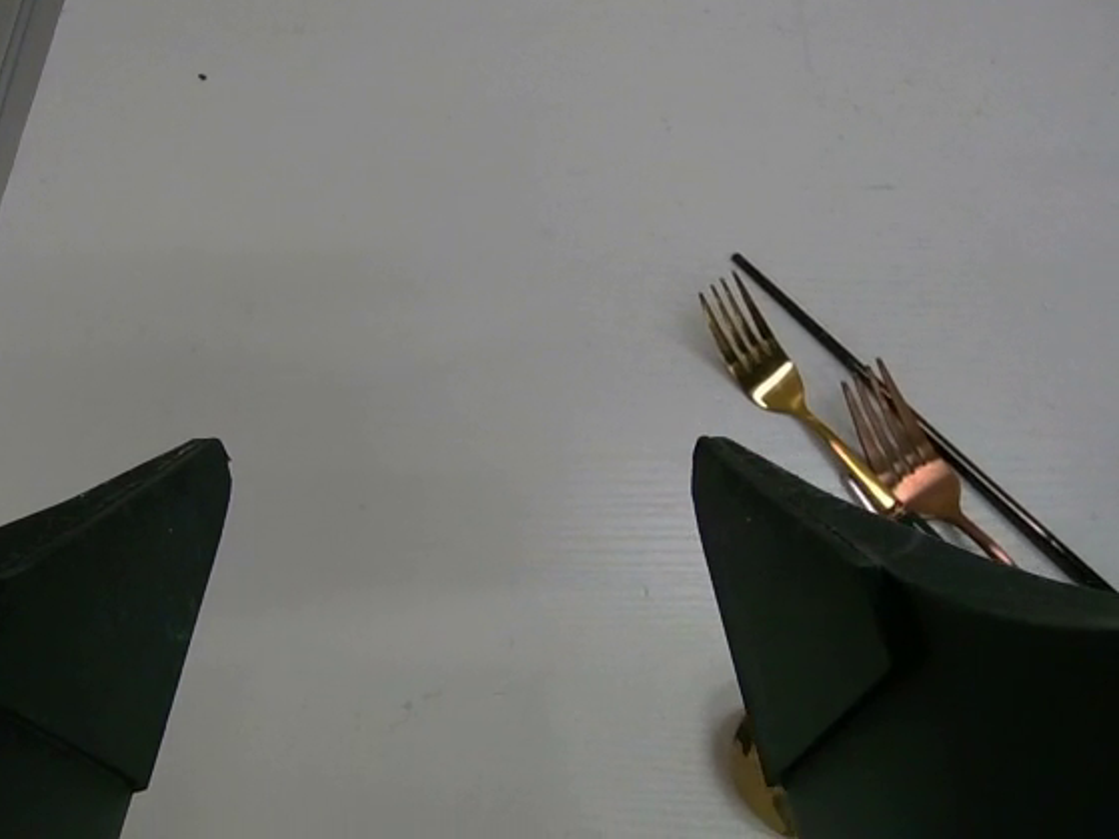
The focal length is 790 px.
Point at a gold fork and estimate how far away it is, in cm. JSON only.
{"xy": [907, 463], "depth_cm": 28.9}
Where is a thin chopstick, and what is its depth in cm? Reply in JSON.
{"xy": [1063, 557], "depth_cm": 27.7}
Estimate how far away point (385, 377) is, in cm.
31.4
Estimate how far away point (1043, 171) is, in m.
0.346
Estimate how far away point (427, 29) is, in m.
0.389
